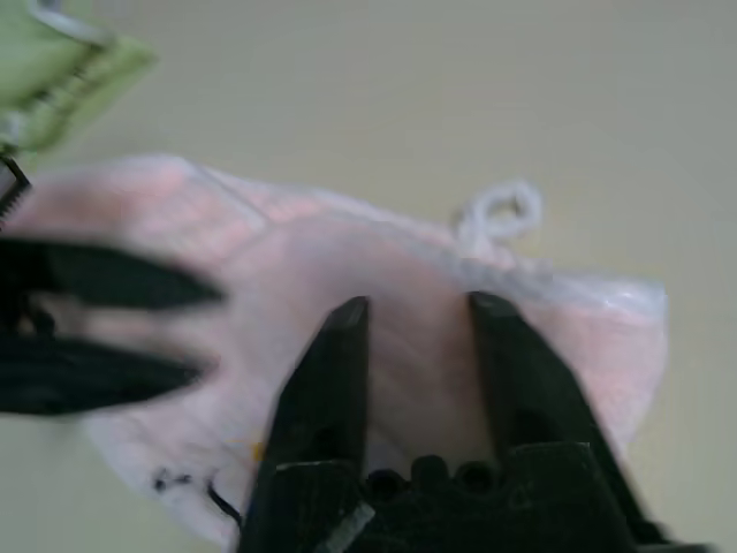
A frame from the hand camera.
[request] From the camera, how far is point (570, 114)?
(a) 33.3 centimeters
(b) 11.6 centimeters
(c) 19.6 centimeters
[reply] c
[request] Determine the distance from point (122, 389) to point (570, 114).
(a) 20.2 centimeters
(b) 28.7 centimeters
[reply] a
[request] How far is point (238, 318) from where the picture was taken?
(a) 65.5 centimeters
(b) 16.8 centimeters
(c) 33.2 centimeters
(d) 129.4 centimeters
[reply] b
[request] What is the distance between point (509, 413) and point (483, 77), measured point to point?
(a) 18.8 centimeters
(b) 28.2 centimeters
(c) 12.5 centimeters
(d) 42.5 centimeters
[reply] a
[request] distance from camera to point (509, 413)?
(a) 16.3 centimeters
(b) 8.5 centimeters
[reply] b
